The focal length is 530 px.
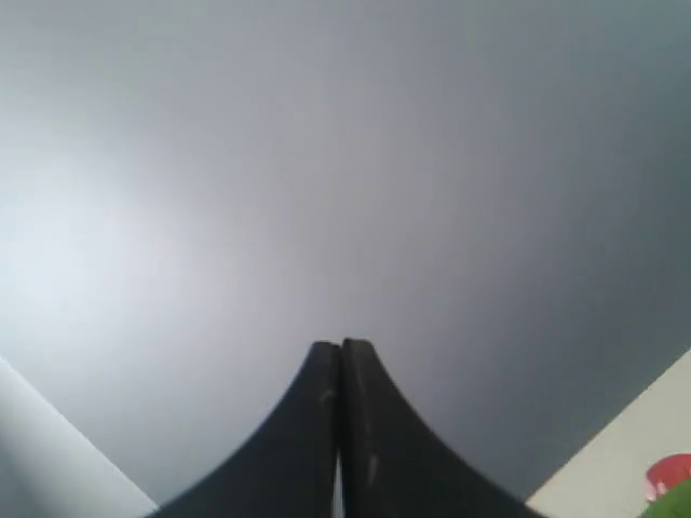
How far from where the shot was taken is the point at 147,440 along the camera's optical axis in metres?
1.081

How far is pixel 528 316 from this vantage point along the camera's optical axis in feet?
2.978

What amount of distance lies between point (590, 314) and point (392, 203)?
0.374m

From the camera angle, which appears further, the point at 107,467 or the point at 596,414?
the point at 107,467

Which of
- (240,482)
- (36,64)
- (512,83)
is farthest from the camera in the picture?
(36,64)

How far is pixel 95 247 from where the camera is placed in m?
1.050

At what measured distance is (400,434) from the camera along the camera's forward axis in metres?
0.079

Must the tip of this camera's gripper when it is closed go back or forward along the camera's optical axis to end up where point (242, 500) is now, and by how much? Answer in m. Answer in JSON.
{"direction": "back", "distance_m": 0.059}

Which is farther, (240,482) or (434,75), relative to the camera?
(434,75)

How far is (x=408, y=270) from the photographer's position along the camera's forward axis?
94.0 centimetres

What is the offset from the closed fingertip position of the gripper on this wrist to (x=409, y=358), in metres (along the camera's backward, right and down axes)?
(-0.838, 0.118, 0.186)

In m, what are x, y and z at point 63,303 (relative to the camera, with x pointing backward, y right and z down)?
(-1.081, -0.566, 0.133)

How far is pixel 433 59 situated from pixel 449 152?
15.5 centimetres

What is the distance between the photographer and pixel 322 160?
3.089 ft

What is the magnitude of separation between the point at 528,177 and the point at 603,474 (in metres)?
0.464

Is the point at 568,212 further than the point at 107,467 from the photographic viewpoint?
No

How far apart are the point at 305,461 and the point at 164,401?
1.090 metres

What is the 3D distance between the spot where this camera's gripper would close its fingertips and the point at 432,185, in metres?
0.817

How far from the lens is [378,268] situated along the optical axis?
3.117 ft

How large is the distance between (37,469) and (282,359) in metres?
0.648

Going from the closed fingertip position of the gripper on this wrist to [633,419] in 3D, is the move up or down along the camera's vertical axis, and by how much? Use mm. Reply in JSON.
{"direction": "down", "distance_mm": 174}

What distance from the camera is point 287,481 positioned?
66mm

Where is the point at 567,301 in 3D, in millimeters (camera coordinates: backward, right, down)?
(-891, 370, 106)

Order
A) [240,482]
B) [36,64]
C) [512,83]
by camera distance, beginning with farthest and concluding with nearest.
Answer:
[36,64] > [512,83] > [240,482]

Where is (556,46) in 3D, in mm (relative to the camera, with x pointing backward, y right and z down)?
(-847, 334, -301)

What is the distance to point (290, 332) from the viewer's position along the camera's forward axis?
99.3 cm

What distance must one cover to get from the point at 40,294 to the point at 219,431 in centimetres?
45.9
